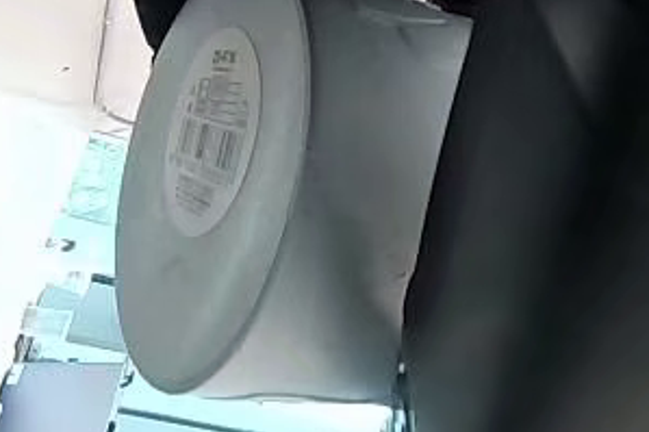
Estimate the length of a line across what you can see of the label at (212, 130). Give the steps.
Actual span ≈ 3.2 cm
Opposite edges: (192, 234), (233, 28)
Span in the image = √((233 - 192)² + (234 - 28)²) = 210 px
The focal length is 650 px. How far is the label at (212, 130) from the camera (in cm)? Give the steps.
Distance from the camera = focal length · actual span / span in the image = 650 · 3.2 / 210 = 9.9 cm
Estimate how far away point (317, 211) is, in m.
0.084
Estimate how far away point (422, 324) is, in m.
0.075
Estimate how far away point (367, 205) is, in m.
0.087
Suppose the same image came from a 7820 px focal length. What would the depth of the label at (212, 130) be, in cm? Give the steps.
Distance from the camera = focal length · actual span / span in the image = 7820 · 3.2 / 210 = 119.2 cm
